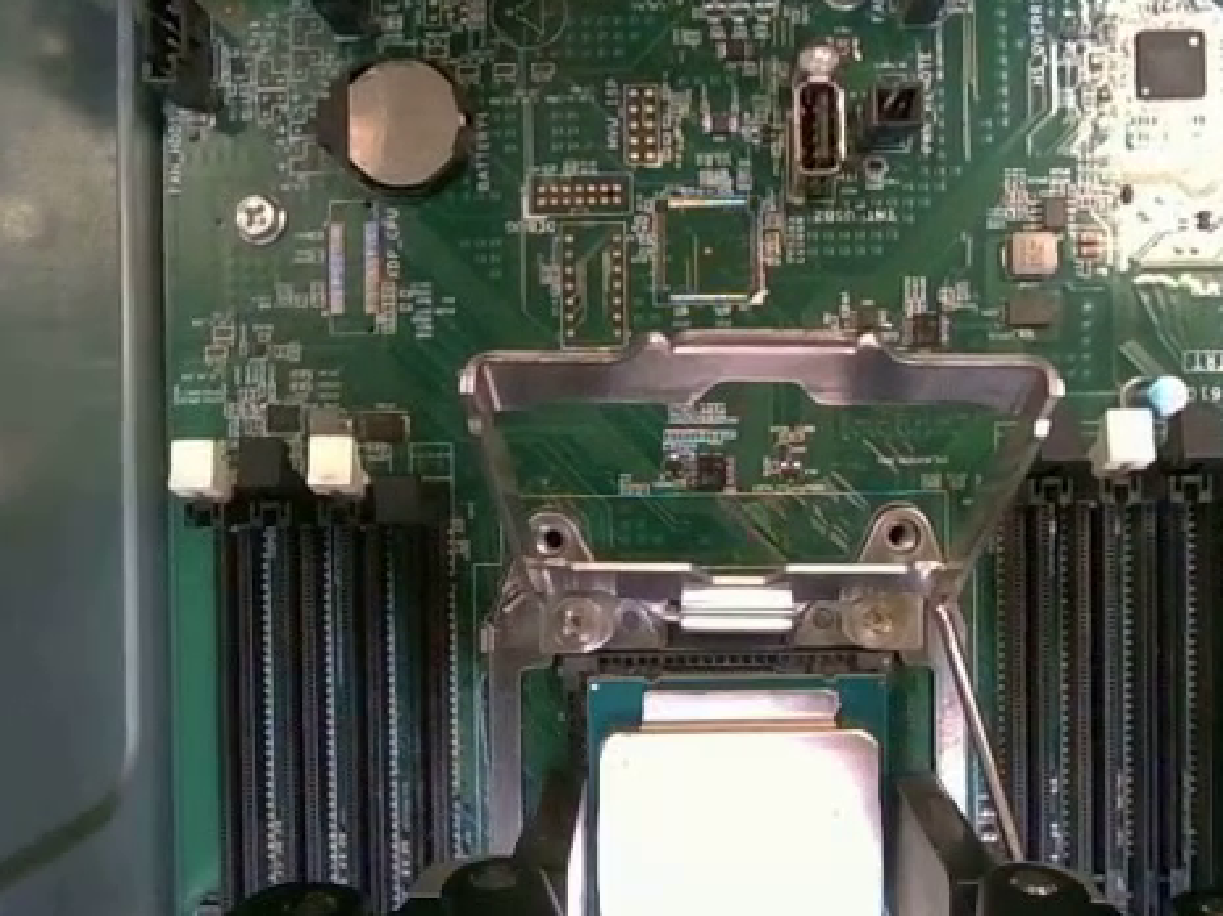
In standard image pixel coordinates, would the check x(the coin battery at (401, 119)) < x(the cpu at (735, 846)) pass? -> yes
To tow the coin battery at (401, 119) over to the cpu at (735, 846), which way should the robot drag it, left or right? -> right
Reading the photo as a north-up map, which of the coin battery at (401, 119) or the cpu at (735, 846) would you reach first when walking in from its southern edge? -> the cpu
